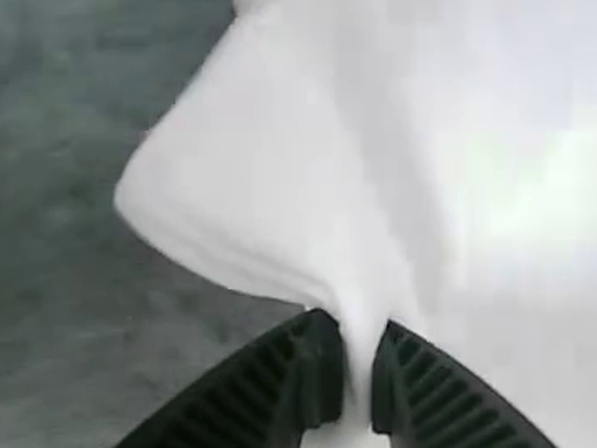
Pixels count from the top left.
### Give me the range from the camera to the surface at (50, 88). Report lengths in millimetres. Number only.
147

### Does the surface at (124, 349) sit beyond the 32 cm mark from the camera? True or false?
False

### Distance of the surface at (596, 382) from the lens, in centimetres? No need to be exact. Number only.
15

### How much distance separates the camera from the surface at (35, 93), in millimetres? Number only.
148

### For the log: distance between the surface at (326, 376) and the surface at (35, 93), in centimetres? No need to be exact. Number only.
8

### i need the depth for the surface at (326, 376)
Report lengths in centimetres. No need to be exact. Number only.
12

